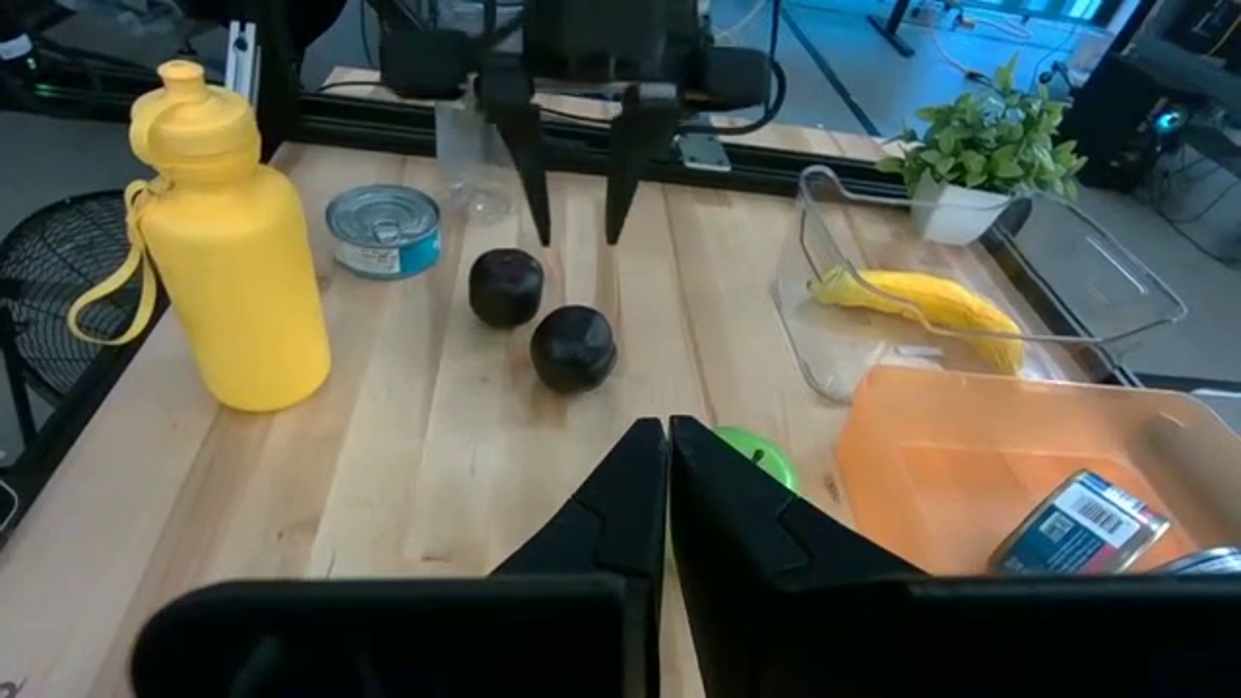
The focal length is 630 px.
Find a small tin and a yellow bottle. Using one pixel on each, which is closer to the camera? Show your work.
Small tin: pixel (381, 216), depth: about 48.7 cm
Yellow bottle: pixel (218, 222), depth: about 29.4 cm
Compare the depths: 29.4 < 48.7
Closer: yellow bottle
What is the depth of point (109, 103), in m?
0.578
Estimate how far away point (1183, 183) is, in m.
2.864
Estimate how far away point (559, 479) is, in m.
0.380
